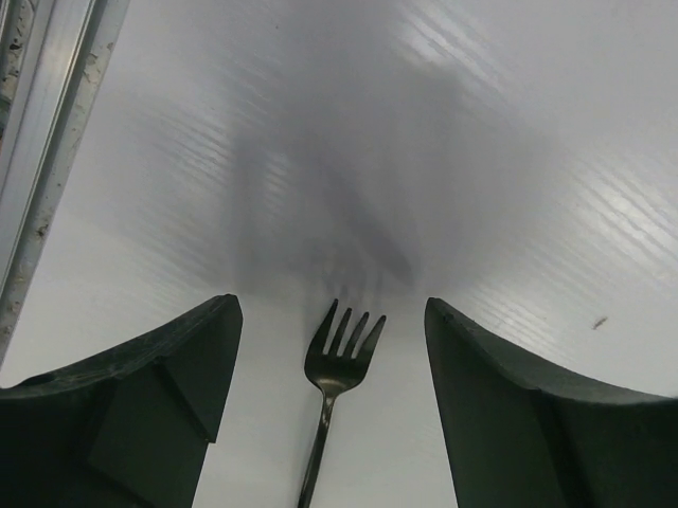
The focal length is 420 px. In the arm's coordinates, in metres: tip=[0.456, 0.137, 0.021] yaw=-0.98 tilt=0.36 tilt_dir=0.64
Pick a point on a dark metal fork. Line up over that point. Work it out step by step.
Dark metal fork: pixel (335, 373)
Going straight down, the gripper lands at: (332, 288)
Offset right in the picture ≈ 0.001 m
Offset up in the picture ≈ -0.040 m
Picture right, in the arm's axes = (cos(yaw), sin(yaw)) = (cos(-0.98), sin(-0.98)) = (0.557, -0.830)
Picture up, in the arm's axes = (-sin(yaw), cos(yaw)) = (0.830, 0.557)
Move = offset right × picture right + offset up × picture up = 0.001 × (0.557, -0.830) + (-0.040) × (0.830, 0.557) = (-0.033, -0.023) m
New position = tip + move = (0.456, 0.137) + (-0.033, -0.023) = (0.423, 0.114) m
Length of the move = √((-0.033)² + (-0.023)²) = 0.040 m
Lined up to begin with (within 0.02 m)? 0.040 ≥ 0.02, so no
